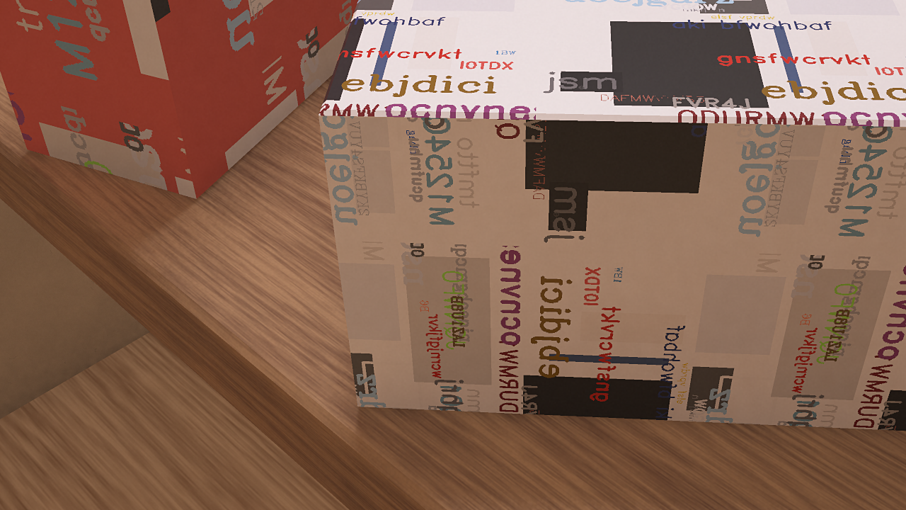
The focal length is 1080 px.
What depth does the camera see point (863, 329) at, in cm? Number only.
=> 21
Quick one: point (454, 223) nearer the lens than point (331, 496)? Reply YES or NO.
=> YES.
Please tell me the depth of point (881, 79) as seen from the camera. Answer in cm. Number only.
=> 19
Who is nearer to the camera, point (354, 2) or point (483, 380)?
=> point (483, 380)
